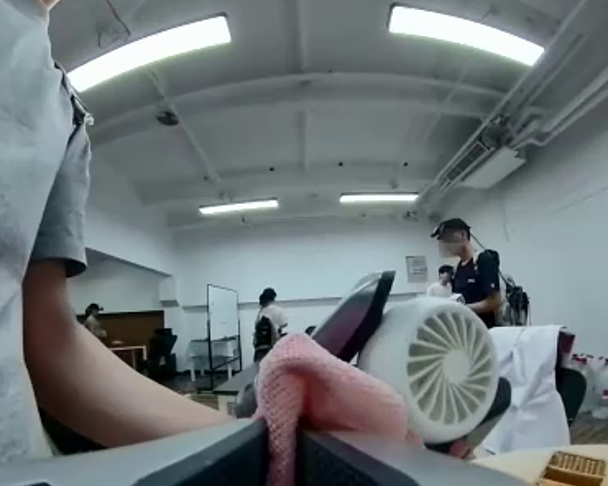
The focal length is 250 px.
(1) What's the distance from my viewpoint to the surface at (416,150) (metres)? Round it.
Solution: about 3.63 m
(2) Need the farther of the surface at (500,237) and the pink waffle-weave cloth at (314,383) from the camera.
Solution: the surface at (500,237)
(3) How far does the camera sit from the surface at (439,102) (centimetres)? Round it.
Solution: about 270 cm
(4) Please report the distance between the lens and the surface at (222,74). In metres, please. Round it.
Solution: about 2.31 m
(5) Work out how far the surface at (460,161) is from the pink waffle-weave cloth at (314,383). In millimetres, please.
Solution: about 3899 mm
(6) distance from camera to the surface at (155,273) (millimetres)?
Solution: about 4304 mm
